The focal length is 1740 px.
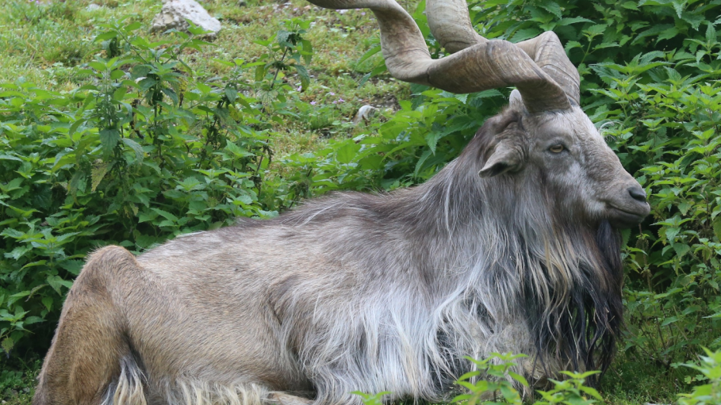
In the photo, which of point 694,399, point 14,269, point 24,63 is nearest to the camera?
point 694,399

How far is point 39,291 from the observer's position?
12.7 m

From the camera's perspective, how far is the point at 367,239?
38.0ft

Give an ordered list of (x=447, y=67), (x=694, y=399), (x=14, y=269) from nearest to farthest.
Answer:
(x=694, y=399) → (x=447, y=67) → (x=14, y=269)

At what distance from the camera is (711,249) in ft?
34.3

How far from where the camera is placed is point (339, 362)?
1079cm

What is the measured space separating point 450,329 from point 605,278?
101cm

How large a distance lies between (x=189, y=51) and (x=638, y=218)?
46.0 ft

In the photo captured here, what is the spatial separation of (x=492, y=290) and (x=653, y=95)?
3.33 metres

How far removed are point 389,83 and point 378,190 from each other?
644cm

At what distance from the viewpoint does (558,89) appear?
1049 cm

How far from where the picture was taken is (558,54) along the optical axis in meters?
11.8

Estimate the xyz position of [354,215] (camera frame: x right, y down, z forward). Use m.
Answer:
(-0.04, 0.09, 12.07)

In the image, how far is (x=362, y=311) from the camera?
1089cm

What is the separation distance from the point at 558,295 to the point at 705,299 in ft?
2.97

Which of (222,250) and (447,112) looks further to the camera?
(447,112)

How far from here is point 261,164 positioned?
1500cm

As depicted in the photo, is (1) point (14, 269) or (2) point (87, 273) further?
(1) point (14, 269)

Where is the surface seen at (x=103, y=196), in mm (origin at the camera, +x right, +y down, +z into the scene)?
(-1984, -43, 13432)

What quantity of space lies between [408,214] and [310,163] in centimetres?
370

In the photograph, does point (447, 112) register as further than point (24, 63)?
No

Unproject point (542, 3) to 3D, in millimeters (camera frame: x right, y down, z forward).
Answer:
(1548, -1697, 14807)

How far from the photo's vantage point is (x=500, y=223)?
1096 cm
